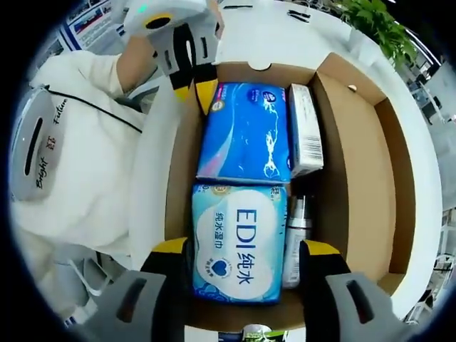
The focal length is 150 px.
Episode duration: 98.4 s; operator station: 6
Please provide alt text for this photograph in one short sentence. Two robotic grippers are positioned around an open cardboard box containing packaged goods on a white table.
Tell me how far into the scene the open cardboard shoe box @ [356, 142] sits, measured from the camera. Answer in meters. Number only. 0.127
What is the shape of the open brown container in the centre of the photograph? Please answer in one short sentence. The open brown container is rectangular.
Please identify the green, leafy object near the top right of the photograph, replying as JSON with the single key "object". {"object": "plant"}
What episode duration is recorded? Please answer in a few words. 98.4 s
